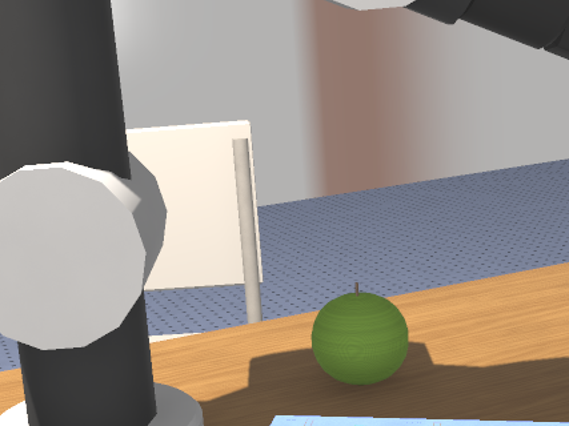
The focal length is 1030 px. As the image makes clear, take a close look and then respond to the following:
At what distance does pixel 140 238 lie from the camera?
58.3 cm

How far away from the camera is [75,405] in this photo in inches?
24.49

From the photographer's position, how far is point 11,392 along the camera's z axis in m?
0.82

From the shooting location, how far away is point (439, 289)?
102.0cm

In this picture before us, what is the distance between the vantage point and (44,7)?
0.57m

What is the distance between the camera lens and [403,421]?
48.5 cm

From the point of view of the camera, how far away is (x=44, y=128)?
0.59m
